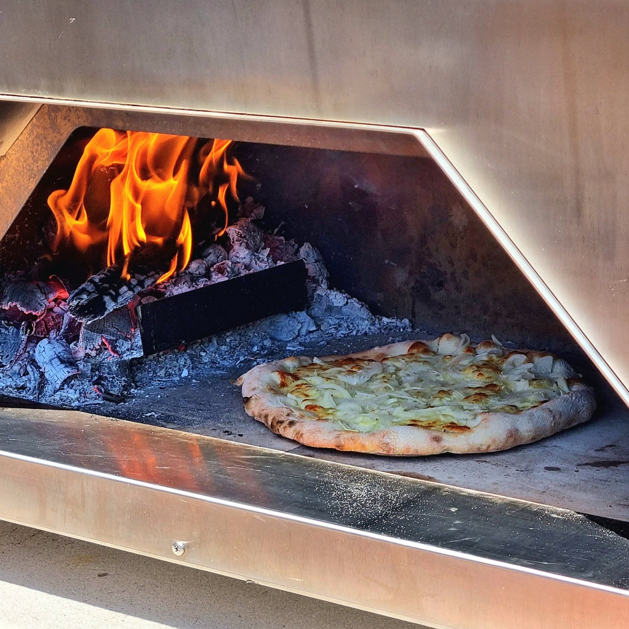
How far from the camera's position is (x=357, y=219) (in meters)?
3.30

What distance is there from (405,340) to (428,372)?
41 centimetres

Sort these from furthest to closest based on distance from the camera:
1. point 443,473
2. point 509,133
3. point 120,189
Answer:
point 120,189 > point 443,473 > point 509,133

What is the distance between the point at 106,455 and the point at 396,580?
777 millimetres

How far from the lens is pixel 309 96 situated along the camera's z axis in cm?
168

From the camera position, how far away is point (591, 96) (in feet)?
4.82

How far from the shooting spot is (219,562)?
1.86 m

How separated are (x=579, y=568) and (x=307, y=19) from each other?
3.62ft

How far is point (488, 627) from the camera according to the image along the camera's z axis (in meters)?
1.60

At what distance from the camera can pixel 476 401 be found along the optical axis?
7.99ft

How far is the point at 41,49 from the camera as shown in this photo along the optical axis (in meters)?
1.94

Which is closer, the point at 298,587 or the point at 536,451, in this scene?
the point at 298,587

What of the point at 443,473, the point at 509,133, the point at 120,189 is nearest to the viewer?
the point at 509,133

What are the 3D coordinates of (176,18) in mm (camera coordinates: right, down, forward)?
(-277, -593, 1771)

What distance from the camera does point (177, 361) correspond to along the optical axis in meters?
2.84

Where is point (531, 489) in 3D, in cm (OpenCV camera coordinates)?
(47, 38, 193)

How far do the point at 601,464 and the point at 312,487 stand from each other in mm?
690

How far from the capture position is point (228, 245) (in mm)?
3192

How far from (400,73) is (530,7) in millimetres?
251

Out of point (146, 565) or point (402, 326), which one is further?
point (402, 326)

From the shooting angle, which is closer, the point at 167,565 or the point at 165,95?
the point at 165,95

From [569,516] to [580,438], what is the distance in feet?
1.82

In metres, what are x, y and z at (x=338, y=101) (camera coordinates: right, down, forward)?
(0.04, -0.40, 1.66)
